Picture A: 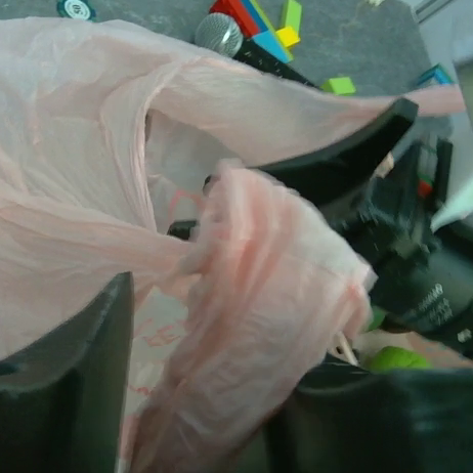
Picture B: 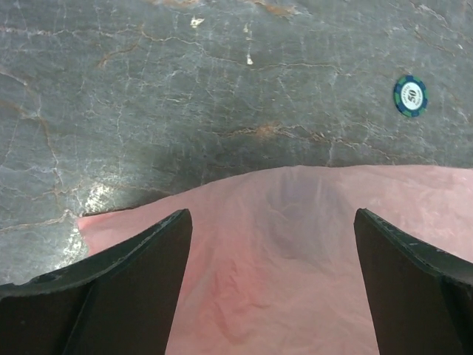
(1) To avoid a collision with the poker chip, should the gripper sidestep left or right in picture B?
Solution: Left.
